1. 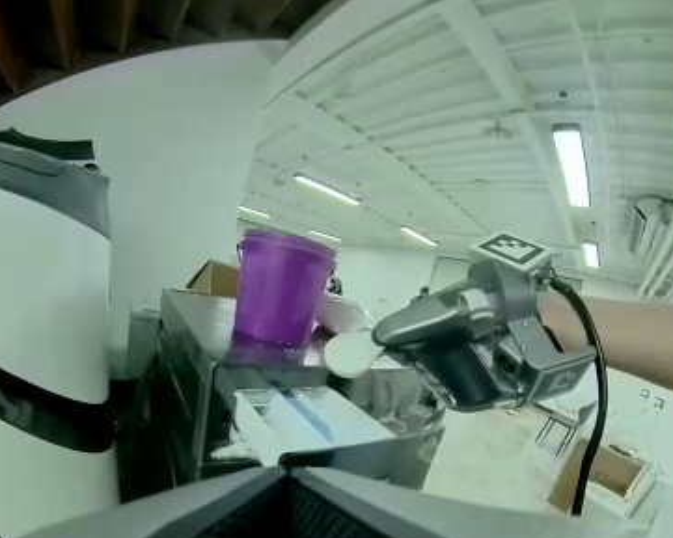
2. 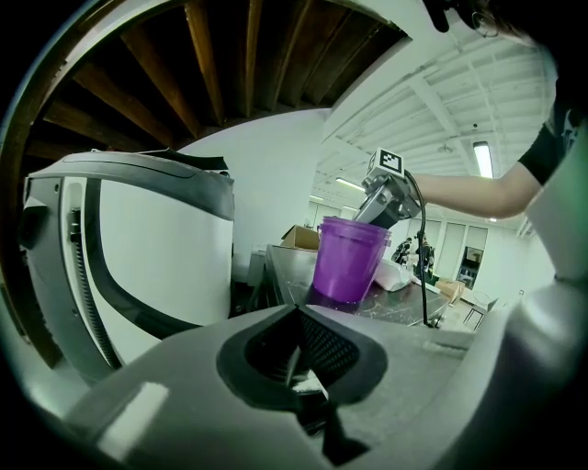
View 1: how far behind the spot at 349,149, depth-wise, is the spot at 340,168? Roughly 530 mm farther from the camera.
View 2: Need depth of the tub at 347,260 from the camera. Close to 258 mm.
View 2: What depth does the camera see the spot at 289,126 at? Depth: 1323 mm.
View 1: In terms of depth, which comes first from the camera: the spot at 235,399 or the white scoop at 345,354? The white scoop at 345,354 is in front.
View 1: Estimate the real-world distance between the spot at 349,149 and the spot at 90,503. approx 3557 mm
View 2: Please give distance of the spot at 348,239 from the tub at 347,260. Best guess: 42 mm.
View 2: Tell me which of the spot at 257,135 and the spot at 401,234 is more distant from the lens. The spot at 401,234 is the farther one.
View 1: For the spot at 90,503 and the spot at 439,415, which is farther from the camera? the spot at 439,415
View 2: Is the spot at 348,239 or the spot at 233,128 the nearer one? The spot at 348,239, it seems.
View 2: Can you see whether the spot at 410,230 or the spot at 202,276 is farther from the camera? The spot at 410,230 is further away.
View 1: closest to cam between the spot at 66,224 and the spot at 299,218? That would be the spot at 66,224.
